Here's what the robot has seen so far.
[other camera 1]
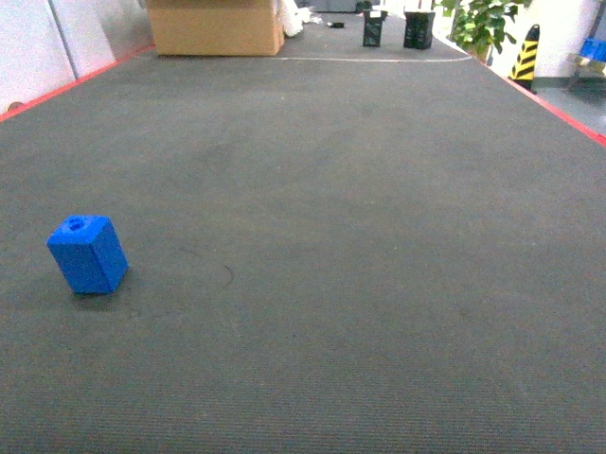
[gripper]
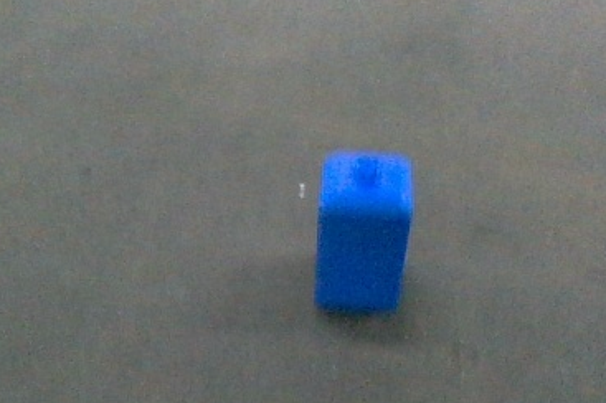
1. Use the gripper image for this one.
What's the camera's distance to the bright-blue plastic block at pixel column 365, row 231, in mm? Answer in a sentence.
Seen from the camera, the bright-blue plastic block at pixel column 365, row 231 lies at a depth of 321mm.
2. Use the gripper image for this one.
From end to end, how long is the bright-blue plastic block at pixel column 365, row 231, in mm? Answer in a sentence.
The length of the bright-blue plastic block at pixel column 365, row 231 is about 84mm.
